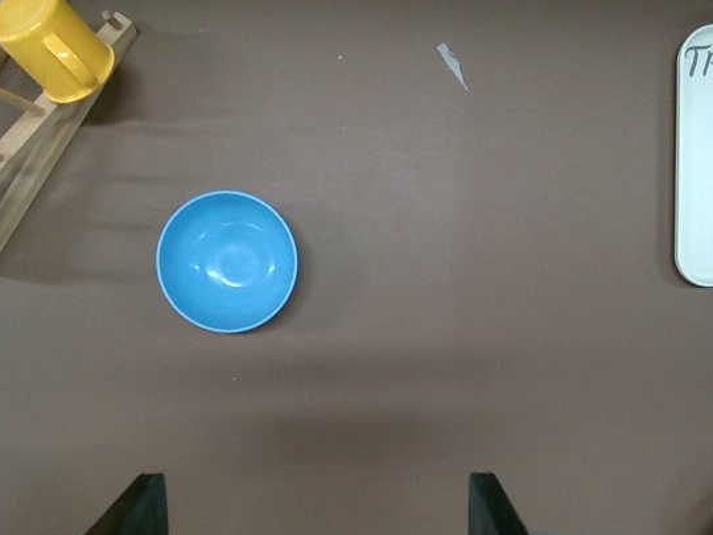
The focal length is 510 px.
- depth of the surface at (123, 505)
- The distance from the camera to the surface at (123, 505) is 125 millimeters.
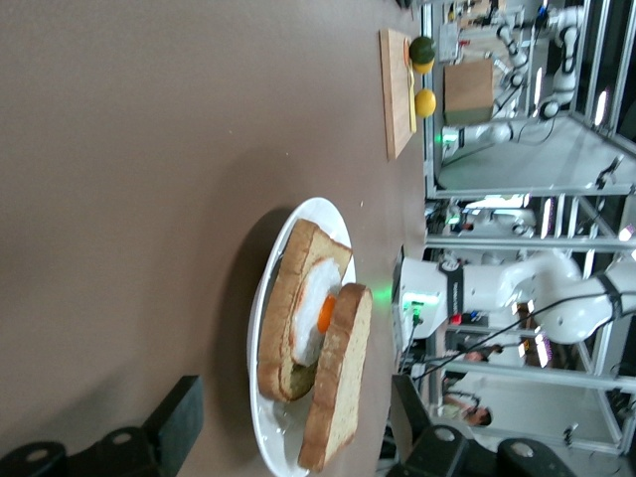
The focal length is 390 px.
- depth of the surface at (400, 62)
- The distance from the camera to the surface at (400, 62) is 823 millimeters.
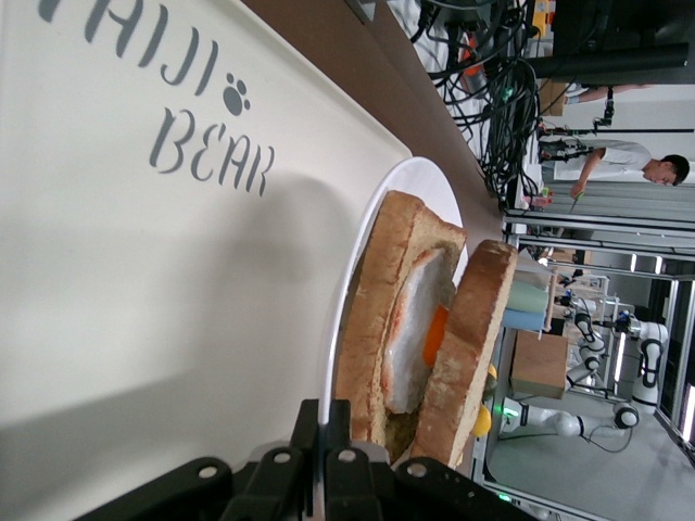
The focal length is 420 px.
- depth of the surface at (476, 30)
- The distance from the camera to the surface at (476, 30) is 522 millimeters.
